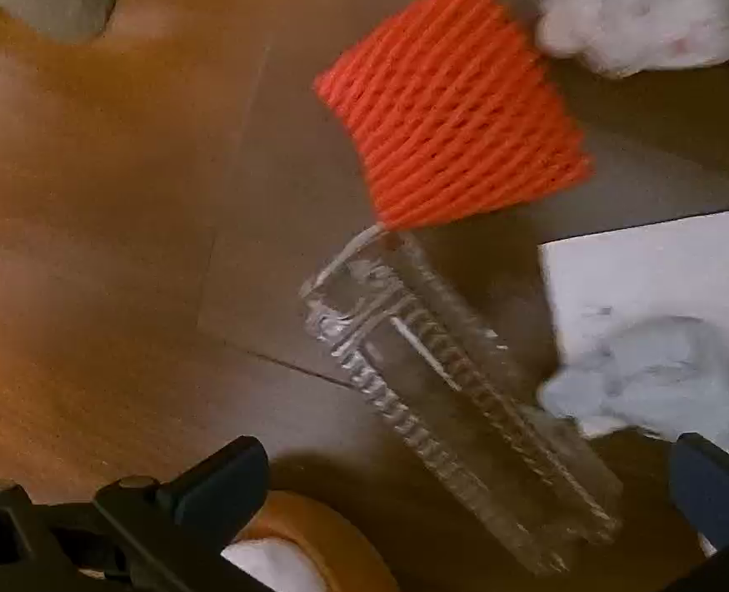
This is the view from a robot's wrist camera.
shallower of the spot at pixel (427, 12) and the spot at pixel (202, 143) - the spot at pixel (427, 12)
the spot at pixel (452, 468) distance from viewpoint - 0.283 metres
lens-to-spot at pixel (134, 380) distance - 0.319 metres
estimated depth of the spot at pixel (236, 26) - 0.274 metres
Euclidean distance the spot at pixel (202, 143) to the spot at pixel (236, 26) - 0.058 metres
the spot at pixel (571, 70) camera depth - 0.246 metres
depth reading for the spot at pixel (476, 487) - 0.283 metres
